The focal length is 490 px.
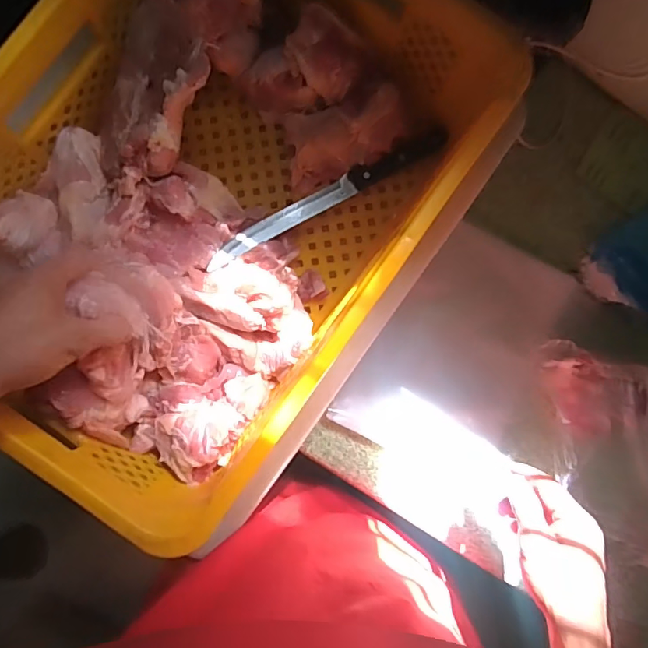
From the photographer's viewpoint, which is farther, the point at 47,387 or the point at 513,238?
the point at 513,238

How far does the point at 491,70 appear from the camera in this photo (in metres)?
0.43

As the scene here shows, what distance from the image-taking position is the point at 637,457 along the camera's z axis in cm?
56.4

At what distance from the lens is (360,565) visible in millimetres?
441

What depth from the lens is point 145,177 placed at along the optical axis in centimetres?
47.9

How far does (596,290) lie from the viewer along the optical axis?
57.1cm

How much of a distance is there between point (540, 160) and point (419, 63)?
0.684ft

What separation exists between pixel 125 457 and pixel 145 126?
305 mm

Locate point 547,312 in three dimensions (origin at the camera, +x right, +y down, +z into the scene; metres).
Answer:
(0.265, -0.013, 0.582)

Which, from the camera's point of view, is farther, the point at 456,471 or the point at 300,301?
the point at 456,471

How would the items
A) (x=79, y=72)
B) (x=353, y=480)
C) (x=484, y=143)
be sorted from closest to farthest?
1. (x=484, y=143)
2. (x=79, y=72)
3. (x=353, y=480)

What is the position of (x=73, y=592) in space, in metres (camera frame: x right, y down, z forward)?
(-0.627, 0.672, 1.228)

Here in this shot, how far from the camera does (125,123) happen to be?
464 mm

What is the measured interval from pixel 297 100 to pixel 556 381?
42.7 cm

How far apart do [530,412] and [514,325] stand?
0.11 m

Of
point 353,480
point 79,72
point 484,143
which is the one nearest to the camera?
point 484,143

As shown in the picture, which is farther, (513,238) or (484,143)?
(513,238)

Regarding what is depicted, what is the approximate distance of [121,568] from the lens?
4.193 ft

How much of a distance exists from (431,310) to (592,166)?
263 mm

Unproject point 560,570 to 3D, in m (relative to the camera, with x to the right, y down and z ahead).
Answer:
(0.194, 0.202, 0.402)

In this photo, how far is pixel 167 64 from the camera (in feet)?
1.47

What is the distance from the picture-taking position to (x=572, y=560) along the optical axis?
404 millimetres

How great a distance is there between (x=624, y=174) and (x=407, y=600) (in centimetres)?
55.1
